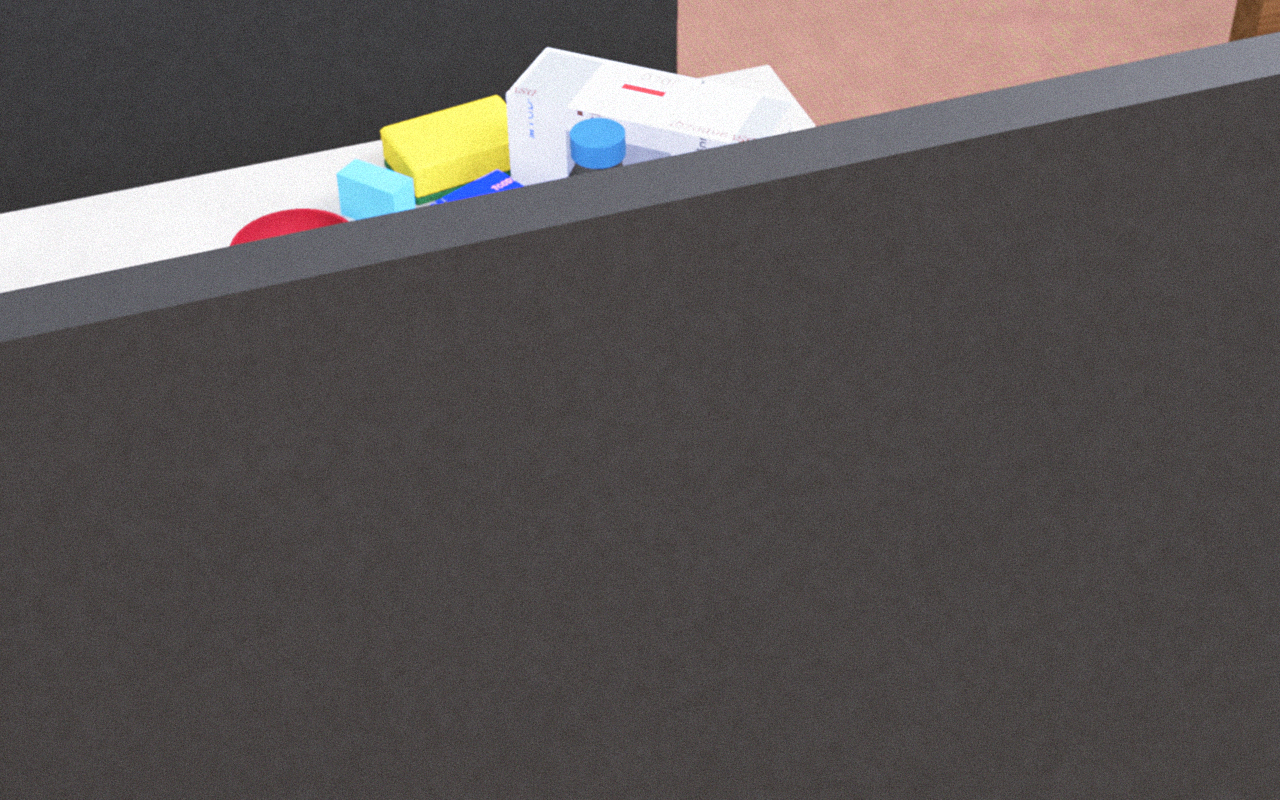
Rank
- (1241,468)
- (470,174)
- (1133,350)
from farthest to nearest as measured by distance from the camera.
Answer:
1. (470,174)
2. (1241,468)
3. (1133,350)

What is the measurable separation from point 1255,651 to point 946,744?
0.127 metres

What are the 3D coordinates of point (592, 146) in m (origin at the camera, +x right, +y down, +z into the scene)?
(-0.025, -0.134, 1.055)

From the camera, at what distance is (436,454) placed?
0.543 m

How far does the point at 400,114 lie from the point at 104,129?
246 mm

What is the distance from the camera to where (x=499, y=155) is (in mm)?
1382

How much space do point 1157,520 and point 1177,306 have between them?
0.094 m

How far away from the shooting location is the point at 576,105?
1280 millimetres

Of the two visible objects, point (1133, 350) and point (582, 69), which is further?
point (582, 69)

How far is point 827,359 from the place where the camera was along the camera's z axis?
0.571 meters

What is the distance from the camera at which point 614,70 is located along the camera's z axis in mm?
1312

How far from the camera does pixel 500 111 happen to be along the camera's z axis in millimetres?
1407

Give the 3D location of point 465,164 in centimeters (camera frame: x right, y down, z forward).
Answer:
(-12.0, -16.2, 137.2)

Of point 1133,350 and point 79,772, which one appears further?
point 1133,350

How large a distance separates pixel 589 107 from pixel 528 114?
4.4 centimetres

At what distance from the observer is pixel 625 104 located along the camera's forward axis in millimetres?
1280

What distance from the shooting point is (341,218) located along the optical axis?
1315 millimetres
